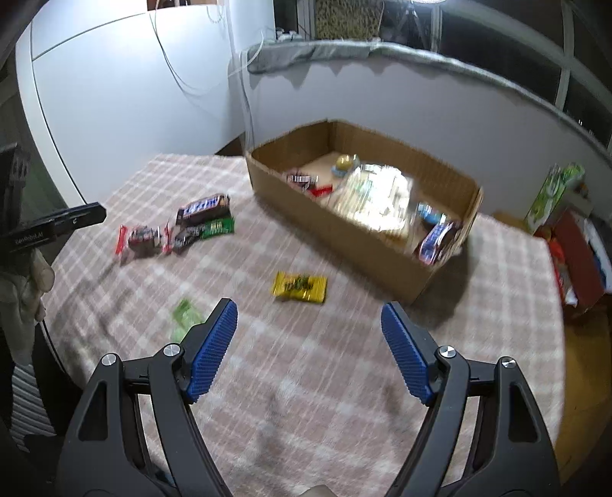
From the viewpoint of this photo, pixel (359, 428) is 13.1 centimetres away.
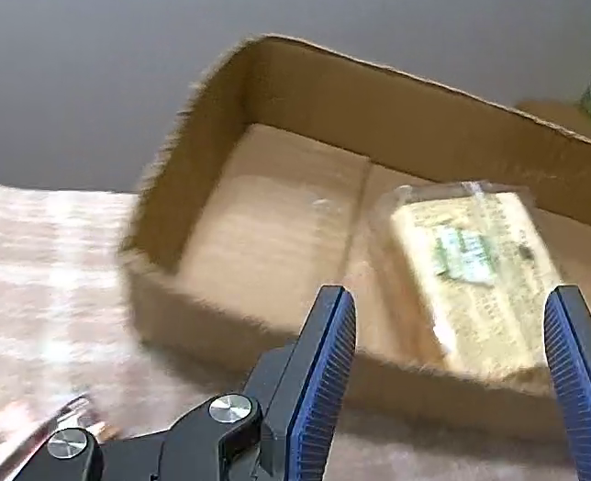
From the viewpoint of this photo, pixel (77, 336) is 24.5 centimetres away.
